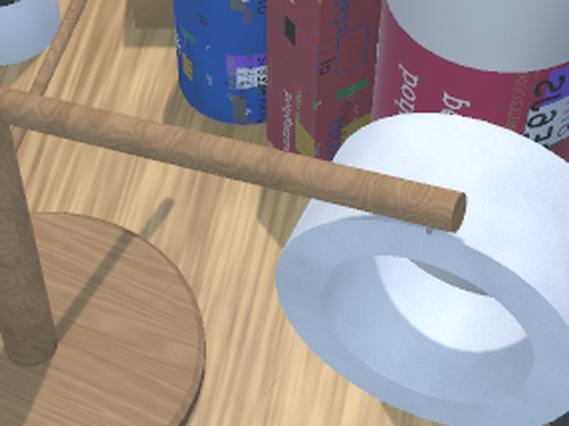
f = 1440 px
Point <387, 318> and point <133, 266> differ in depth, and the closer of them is point <387, 318>.
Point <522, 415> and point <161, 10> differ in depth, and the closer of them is point <522, 415>.
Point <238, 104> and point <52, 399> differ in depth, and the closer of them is point <52, 399>.
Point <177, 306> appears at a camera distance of 63 cm.
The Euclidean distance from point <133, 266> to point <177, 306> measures 3 cm.
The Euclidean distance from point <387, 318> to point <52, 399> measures 16 cm.
